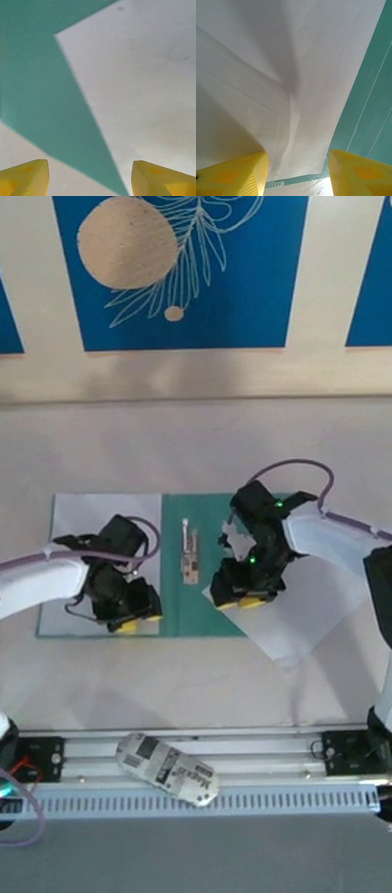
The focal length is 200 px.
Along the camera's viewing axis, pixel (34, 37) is 11.0 centimetres out.
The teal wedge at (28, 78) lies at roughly 12.7 centimetres from the camera.
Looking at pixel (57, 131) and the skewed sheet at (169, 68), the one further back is pixel (57, 131).
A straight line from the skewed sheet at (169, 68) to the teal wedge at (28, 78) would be 8.6 centimetres long.
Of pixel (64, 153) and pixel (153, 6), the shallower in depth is pixel (153, 6).
